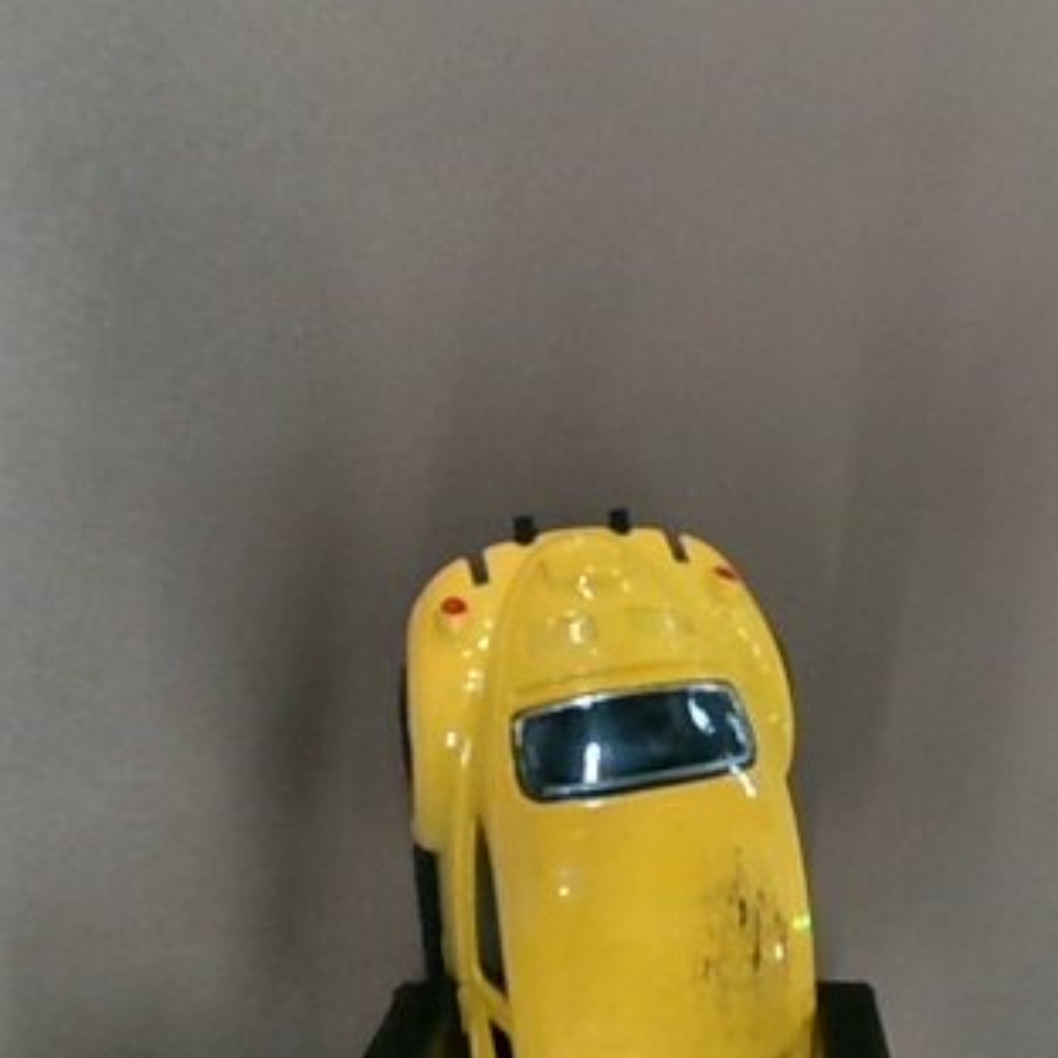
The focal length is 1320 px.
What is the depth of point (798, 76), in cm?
16.9
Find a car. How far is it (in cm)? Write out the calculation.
Position in the image: (595, 676)
Edge pixels: (440, 949), (808, 916)
Size in the image = √((808 − 440)² + (949 − 916)²) = 369 px
Physical size ≈ 4.0 cm
Distance from the camera = focal length × physical size ÷ size in the image = 1320 × 4.0 ÷ 369 = 14.3 cm
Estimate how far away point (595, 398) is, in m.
0.164
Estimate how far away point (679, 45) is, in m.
0.163
